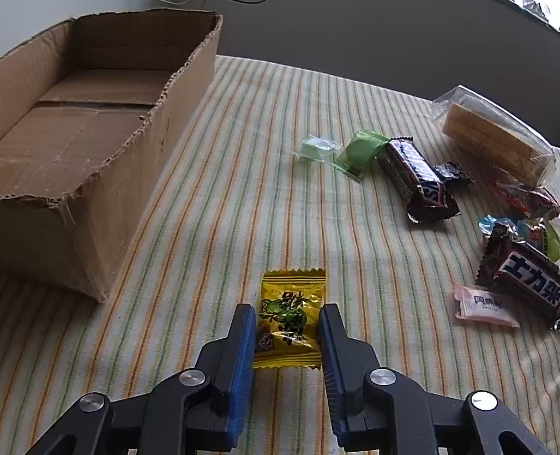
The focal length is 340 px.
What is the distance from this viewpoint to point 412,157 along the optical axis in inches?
8.60

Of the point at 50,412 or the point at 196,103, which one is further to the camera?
the point at 196,103

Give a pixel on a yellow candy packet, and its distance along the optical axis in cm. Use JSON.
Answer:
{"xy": [291, 315], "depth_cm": 12.0}

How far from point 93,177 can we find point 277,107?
0.202 m

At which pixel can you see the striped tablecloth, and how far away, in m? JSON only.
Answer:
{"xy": [196, 247], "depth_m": 0.159}

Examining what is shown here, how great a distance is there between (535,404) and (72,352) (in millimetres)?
225

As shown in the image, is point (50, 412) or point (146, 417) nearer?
point (146, 417)

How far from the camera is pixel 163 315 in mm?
133

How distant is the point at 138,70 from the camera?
11.32 inches

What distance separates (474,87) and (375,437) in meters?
0.847

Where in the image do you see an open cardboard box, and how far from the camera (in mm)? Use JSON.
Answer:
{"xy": [76, 203], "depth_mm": 93}

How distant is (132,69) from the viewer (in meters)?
0.287

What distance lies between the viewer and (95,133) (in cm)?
20.9

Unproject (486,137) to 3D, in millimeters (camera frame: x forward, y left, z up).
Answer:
(231, -169, 74)

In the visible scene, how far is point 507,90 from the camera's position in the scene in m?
0.653

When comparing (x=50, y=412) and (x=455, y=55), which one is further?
(x=455, y=55)

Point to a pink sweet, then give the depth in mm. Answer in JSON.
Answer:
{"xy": [485, 307], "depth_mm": 154}

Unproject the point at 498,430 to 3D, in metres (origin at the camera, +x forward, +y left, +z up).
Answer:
(0.053, -0.048, -0.045)

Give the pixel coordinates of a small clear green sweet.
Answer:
[318, 149]

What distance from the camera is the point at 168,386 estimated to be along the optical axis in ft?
0.246

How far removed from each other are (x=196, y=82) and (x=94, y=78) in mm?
144

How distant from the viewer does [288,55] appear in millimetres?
675

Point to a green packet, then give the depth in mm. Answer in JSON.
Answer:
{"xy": [362, 151], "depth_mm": 227}
